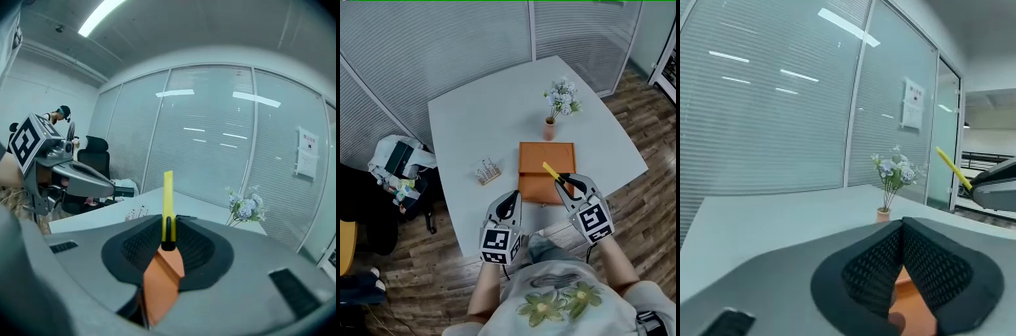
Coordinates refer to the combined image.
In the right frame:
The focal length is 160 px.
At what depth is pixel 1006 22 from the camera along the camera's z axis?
106.3 cm

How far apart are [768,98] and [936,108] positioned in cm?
169.3

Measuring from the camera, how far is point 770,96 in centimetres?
81.7

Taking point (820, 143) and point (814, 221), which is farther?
point (820, 143)

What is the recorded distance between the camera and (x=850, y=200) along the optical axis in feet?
3.036

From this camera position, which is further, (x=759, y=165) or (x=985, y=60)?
(x=985, y=60)

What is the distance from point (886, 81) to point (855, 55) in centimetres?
34.1

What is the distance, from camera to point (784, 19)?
2.337ft

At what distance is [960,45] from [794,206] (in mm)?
3092

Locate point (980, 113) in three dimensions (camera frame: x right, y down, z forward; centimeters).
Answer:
(396.8, -163.4, 351.2)

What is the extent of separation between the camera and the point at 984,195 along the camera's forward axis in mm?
127

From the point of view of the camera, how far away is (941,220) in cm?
64.1

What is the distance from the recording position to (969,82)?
1.879 m

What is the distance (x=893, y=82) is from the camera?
1.193 m

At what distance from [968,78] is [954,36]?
30.94 inches

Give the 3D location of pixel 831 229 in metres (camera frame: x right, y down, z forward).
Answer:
(-0.068, 0.232, 0.626)

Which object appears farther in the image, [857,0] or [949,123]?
[949,123]
